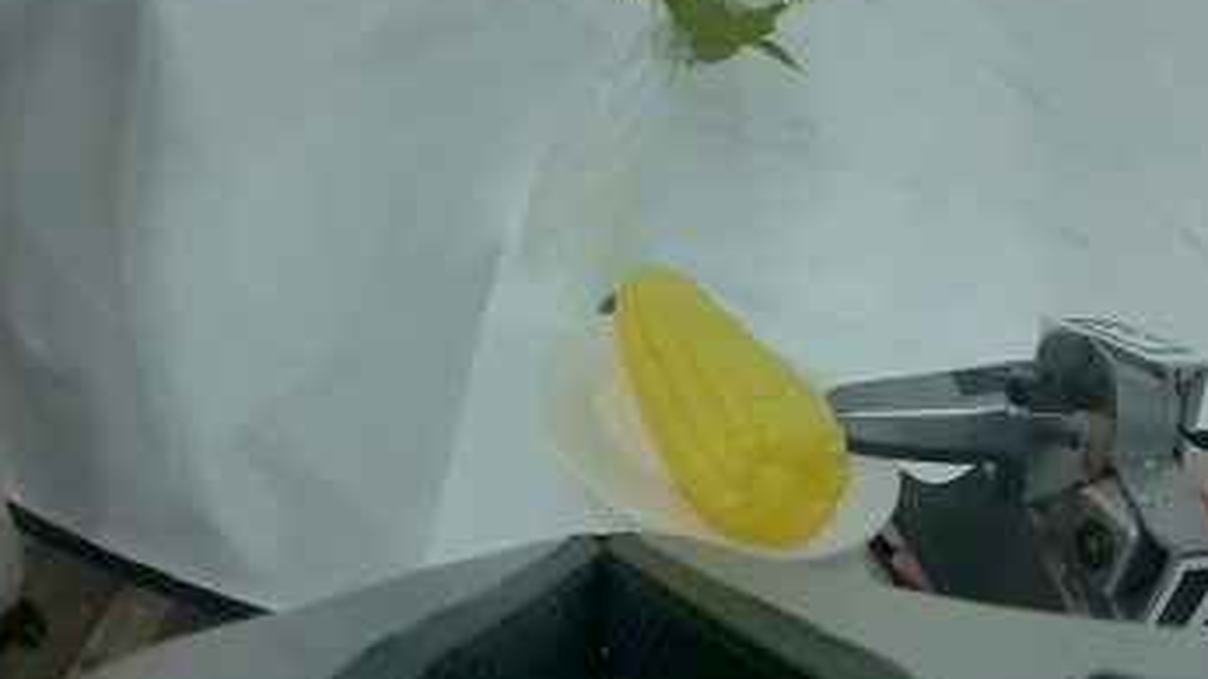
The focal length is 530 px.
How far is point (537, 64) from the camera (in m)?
0.438
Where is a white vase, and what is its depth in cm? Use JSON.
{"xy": [579, 218], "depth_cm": 32.1}
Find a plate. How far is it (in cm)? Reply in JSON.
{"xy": [635, 474], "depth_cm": 16.1}
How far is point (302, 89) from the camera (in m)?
0.432
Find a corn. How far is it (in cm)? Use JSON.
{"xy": [751, 449], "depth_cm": 12.7}
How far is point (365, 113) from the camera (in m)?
0.444
